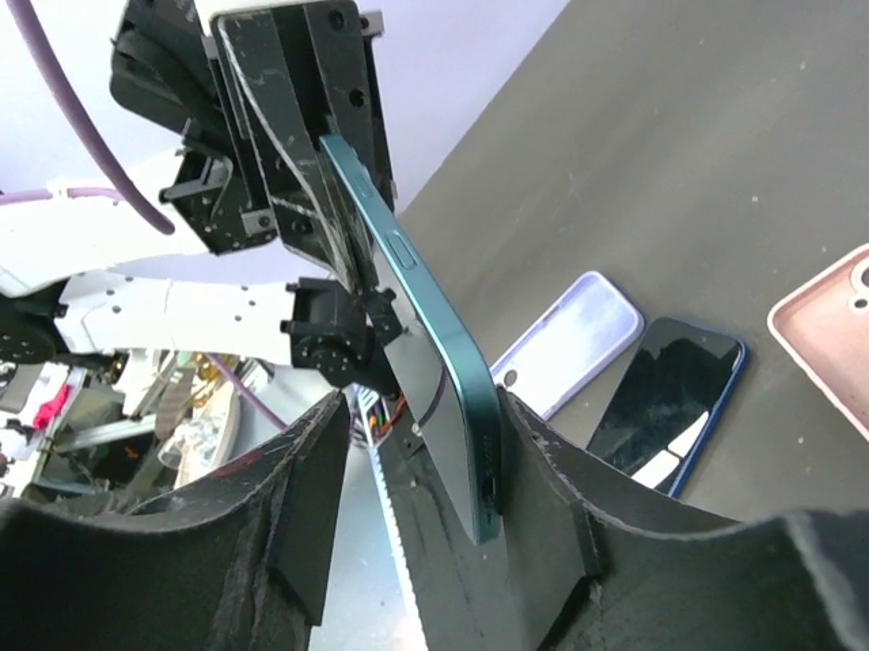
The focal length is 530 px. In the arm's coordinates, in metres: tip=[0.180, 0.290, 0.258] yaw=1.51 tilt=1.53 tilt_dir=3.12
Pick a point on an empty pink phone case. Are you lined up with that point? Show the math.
Empty pink phone case: at (828, 319)
Going straight down, the gripper lands at: (744, 553)
Offset right in the picture ≈ 0.086 m
Offset up in the picture ≈ 0.110 m
Picture right, in the arm's axes = (cos(yaw), sin(yaw)) = (cos(1.51), sin(1.51)) = (0.061, 0.998)
Picture up, in the arm's axes = (-sin(yaw), cos(yaw)) = (-0.998, 0.061)
Move = offset right * picture right + offset up * picture up = 0.086 * (0.061, 0.998) + 0.110 * (-0.998, 0.061) = (-0.105, 0.093) m
New position = tip + move = (0.180, 0.290) + (-0.105, 0.093) = (0.075, 0.383) m
Length of the move = sqrt((-0.105)^2 + 0.093^2) = 0.140 m
Lined up (within 0.02 m)? 0.140 >= 0.02, so no
